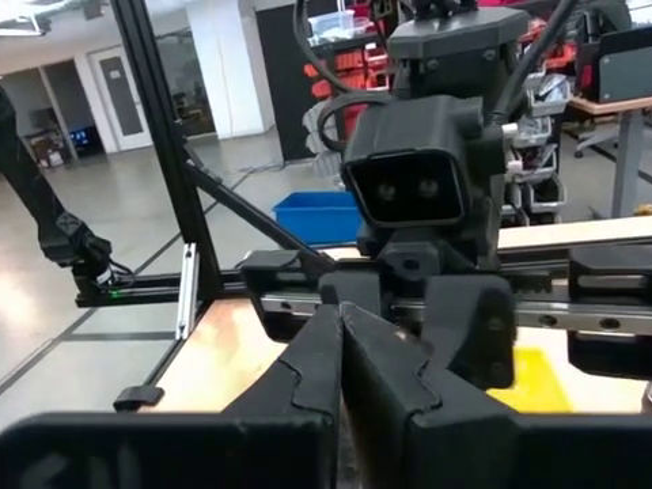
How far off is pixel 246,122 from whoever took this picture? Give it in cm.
530.6
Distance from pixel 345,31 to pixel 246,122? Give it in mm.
2864
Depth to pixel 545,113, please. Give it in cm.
204.2
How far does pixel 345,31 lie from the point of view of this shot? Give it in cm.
266.5
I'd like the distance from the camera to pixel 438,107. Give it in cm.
18.3
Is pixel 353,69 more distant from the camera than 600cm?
no
